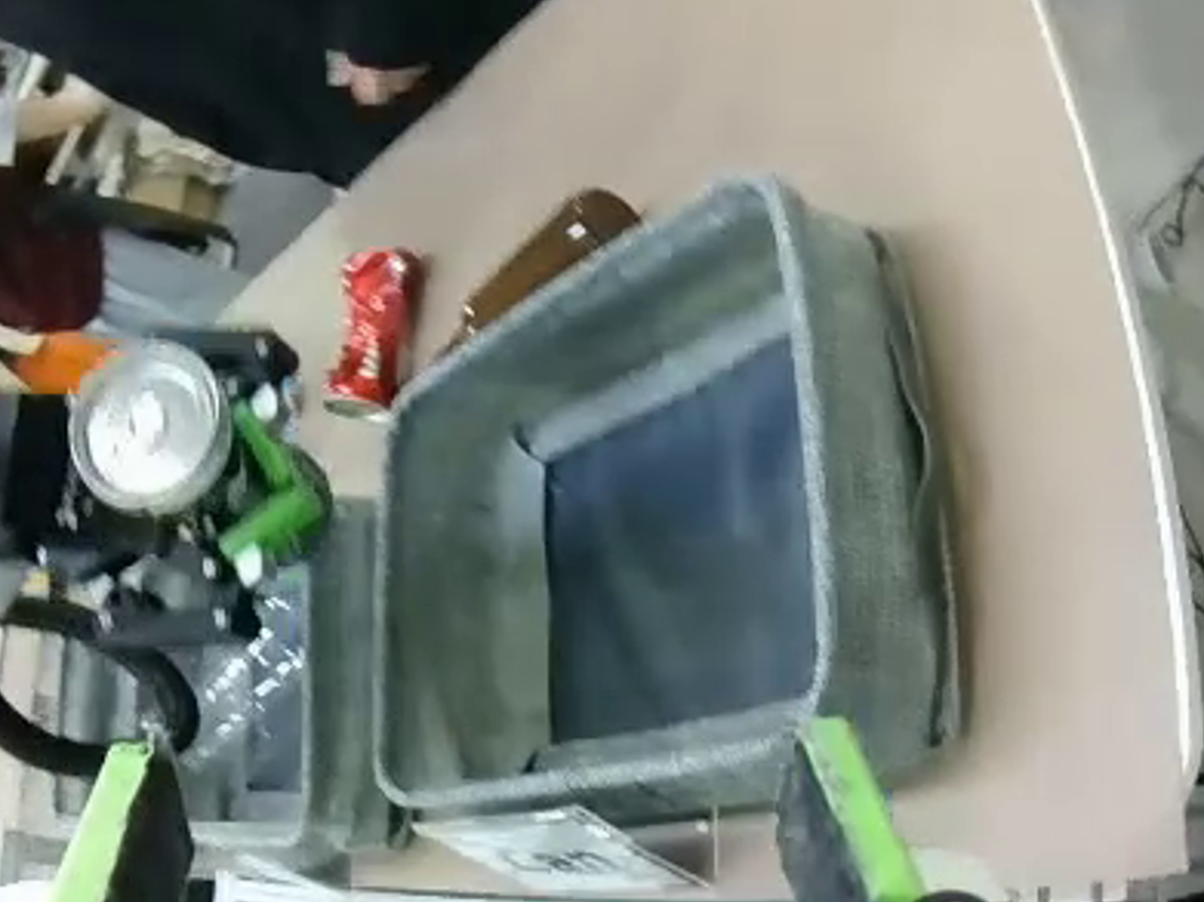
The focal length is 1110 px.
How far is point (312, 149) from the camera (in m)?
0.970
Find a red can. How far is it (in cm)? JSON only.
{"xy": [380, 330], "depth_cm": 79.1}
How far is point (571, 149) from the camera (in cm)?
68.0
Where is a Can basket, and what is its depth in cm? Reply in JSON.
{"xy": [666, 540], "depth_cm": 51.9}
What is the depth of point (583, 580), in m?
0.565
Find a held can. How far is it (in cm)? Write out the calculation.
Position in the image: (149, 429)
Edge pixels: (92, 492), (212, 372)
Apparent size = √((212 − 92)² + (492 − 372)²) = 170 px
Real size ≈ 5.9 cm
Depth = focal length × real size / apparent size = 1110 × 5.9 / 170 = 38.5 cm
